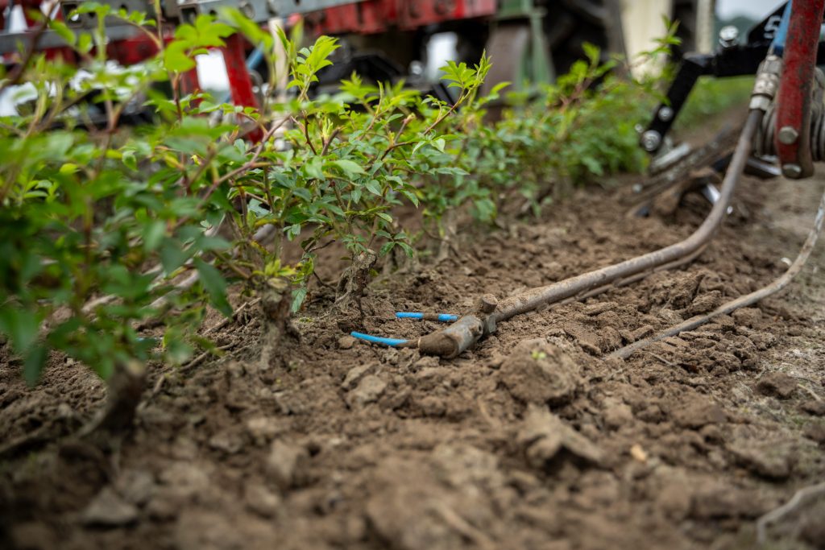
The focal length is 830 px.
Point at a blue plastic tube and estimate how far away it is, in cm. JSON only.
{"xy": [427, 316], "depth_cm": 101.4}
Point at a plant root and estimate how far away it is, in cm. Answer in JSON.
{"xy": [117, 404], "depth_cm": 75.8}
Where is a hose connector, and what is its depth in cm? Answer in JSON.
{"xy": [766, 82], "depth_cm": 126.6}
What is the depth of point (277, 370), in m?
0.899
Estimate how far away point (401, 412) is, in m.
0.850
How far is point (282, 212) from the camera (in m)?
0.904
